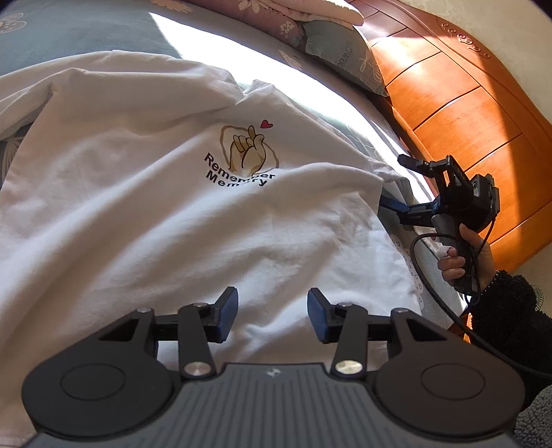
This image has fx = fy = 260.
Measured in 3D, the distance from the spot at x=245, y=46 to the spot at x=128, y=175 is 51 centimeters.
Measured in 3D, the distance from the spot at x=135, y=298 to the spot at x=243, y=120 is 23 centimeters.
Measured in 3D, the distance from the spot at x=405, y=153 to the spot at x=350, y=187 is 65 centimeters.
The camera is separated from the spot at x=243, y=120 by 28 centimeters.
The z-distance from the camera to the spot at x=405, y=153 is 81 centimeters.
